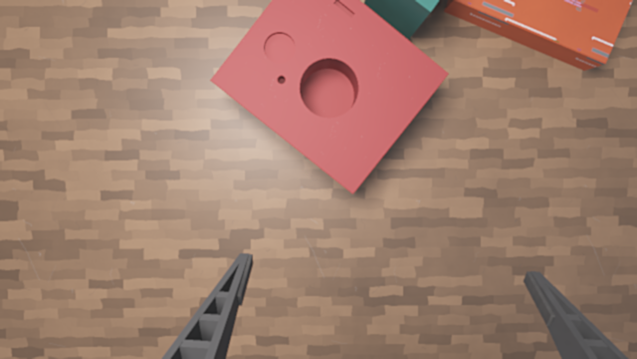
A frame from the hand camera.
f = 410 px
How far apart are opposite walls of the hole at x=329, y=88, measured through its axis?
Roughly 4.8 centimetres.

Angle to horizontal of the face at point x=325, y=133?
Roughly 0°.

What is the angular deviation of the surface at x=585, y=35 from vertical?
Roughly 90°.

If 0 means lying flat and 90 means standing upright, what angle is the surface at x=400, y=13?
Roughly 90°.

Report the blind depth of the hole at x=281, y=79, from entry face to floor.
Roughly 1.3 centimetres.

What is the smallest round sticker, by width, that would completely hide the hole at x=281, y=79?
Roughly 0.7 centimetres.

